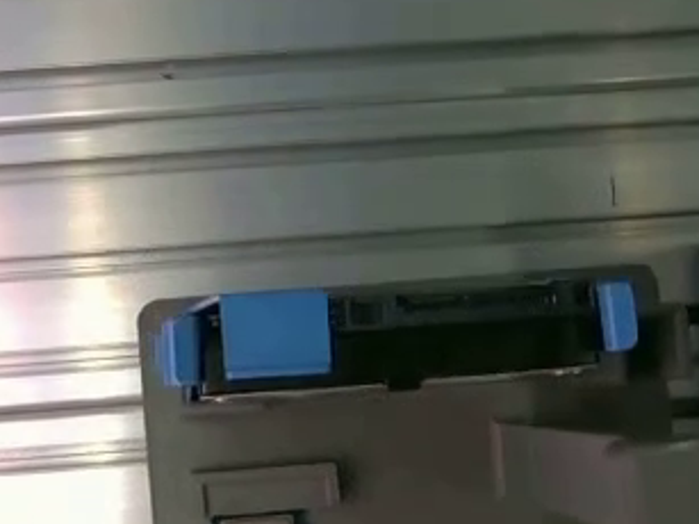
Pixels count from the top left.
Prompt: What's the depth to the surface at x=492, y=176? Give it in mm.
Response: 398

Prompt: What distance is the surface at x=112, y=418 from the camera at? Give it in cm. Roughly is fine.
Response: 36

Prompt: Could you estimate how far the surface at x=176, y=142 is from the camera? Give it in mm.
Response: 382

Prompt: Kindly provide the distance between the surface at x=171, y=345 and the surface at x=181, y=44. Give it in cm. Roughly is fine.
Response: 21

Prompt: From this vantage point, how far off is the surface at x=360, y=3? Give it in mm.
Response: 400

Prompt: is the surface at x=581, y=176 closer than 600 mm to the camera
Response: yes

